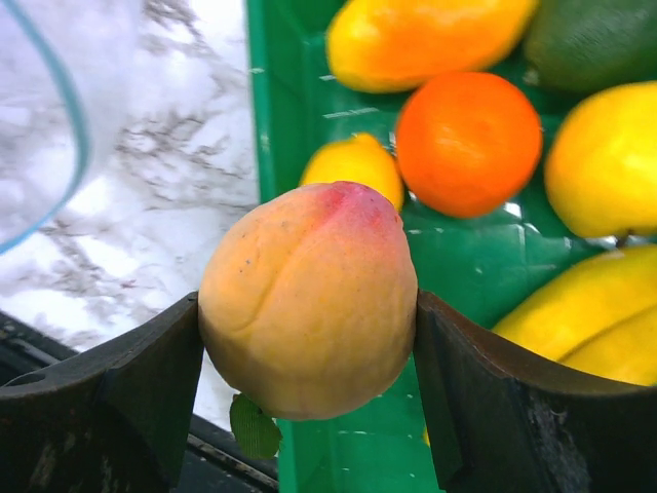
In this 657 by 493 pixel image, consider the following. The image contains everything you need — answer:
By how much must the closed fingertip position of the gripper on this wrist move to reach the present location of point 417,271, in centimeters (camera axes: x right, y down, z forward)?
(6.2, -0.5, 11.8)

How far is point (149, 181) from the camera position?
0.326 meters

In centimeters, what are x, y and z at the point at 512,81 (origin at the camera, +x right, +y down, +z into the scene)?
(11.1, -10.3, 24.4)

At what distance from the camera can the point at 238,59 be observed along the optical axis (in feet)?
0.988

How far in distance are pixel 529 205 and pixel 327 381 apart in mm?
194

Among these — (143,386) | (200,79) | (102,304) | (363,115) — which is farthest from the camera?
(102,304)

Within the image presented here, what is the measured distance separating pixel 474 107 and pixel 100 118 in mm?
306

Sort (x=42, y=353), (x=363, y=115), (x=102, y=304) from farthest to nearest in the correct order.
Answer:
1. (x=42, y=353)
2. (x=102, y=304)
3. (x=363, y=115)

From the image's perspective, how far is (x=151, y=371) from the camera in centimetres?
9.3

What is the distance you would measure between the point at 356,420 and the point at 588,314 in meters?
0.161

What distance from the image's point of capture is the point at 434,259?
0.864 ft

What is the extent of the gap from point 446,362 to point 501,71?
212mm

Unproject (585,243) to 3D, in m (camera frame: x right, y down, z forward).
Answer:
(0.153, -0.003, 0.239)

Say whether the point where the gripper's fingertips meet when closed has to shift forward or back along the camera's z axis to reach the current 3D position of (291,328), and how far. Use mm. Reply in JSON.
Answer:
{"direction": "back", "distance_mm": 42}

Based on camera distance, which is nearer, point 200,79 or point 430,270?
point 430,270

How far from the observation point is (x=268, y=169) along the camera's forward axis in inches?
9.02

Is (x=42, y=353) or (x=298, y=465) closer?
(x=298, y=465)

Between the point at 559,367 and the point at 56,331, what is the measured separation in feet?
1.339

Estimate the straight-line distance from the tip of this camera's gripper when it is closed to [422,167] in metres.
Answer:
0.098

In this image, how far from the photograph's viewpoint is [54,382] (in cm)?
7.1

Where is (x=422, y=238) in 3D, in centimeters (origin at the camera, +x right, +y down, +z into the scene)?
(6.0, -0.7, 26.5)

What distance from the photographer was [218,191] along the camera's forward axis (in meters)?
0.309

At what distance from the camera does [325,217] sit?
0.379 ft

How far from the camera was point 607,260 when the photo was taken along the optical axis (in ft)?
0.678

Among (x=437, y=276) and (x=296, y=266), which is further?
(x=437, y=276)

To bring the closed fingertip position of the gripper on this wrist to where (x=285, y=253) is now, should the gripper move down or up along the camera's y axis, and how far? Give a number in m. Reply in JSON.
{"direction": "up", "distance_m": 0.018}

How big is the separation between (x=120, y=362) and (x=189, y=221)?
246 mm
